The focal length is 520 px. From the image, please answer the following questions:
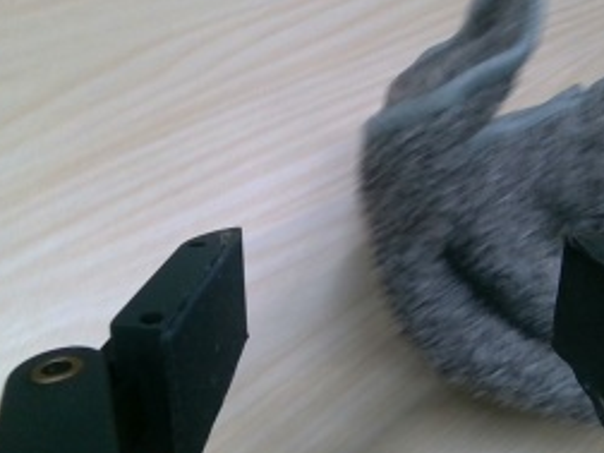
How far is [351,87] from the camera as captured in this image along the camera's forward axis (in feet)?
0.738

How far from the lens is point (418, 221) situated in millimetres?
150

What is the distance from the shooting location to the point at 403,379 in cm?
15.4

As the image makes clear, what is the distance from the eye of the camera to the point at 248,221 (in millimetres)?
183

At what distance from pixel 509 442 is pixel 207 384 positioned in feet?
0.341

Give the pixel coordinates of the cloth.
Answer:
(571, 226)

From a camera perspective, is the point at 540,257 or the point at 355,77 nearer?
the point at 540,257

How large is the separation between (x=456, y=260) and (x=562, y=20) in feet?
0.635

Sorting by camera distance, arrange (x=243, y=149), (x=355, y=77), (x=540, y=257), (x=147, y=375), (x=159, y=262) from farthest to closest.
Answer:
(x=355, y=77)
(x=243, y=149)
(x=159, y=262)
(x=540, y=257)
(x=147, y=375)

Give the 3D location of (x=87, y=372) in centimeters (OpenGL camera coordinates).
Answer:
(-2.7, -1.9, -6.9)

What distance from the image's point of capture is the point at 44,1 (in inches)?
9.48

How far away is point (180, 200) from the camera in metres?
0.186

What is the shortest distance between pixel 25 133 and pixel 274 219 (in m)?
0.096

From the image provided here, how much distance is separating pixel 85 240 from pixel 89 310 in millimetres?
25

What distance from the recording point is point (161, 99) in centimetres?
21.3

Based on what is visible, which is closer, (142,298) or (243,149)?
(142,298)

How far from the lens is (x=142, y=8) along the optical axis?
0.798ft

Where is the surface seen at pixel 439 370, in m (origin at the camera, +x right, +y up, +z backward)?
(0.041, -0.043, -0.152)
